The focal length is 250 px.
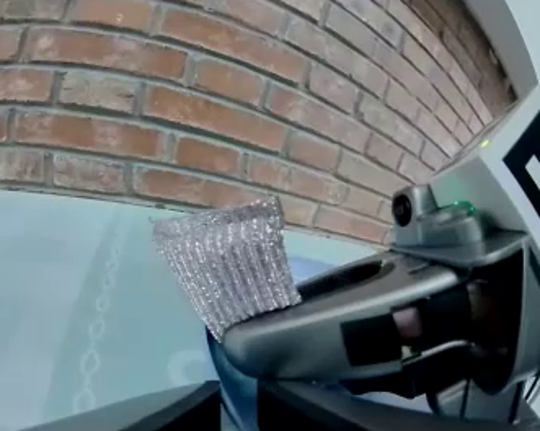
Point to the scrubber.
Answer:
(225, 265)

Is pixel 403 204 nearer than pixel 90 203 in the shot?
Yes

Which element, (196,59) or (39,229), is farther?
(196,59)

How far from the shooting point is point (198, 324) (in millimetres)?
162

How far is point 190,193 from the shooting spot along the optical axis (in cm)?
38.7

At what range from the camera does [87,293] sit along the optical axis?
147 mm

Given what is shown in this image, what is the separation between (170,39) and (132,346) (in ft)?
1.235

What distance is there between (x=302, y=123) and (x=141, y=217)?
1.003ft

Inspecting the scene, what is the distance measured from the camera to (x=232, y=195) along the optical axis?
0.420m

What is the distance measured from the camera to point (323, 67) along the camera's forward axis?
1.337ft

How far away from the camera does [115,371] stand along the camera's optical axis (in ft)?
0.331

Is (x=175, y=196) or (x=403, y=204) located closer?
(x=403, y=204)

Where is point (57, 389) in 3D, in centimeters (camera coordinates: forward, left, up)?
(7.5, 10.5, -8.3)

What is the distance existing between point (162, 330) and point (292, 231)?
1.230 feet

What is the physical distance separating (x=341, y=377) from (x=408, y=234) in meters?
0.085

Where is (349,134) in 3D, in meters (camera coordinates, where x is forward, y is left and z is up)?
(0.478, -0.155, 0.158)

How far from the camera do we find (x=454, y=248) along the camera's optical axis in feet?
0.301

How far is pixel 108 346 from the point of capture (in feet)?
0.372
